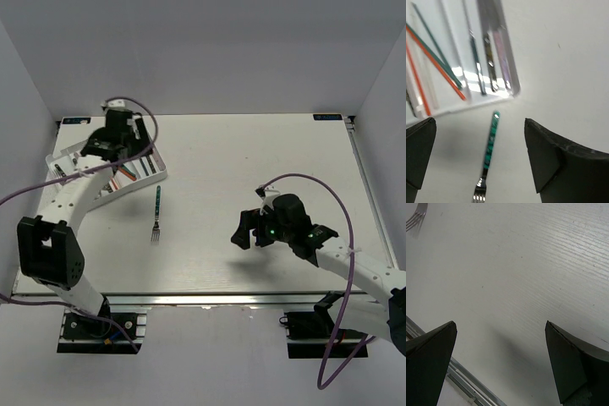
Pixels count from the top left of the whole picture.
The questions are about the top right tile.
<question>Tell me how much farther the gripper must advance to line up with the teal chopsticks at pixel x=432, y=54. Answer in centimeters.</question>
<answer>19.4 centimeters.</answer>
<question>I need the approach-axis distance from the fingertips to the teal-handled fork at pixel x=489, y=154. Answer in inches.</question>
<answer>2.0 inches.</answer>
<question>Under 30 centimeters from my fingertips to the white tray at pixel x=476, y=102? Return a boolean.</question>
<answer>True</answer>
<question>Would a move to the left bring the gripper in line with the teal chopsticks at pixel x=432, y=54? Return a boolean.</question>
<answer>True</answer>
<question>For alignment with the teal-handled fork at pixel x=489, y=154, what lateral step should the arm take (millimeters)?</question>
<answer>Right 14 millimeters.</answer>
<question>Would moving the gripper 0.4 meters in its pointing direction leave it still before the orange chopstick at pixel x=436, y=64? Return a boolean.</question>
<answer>False</answer>
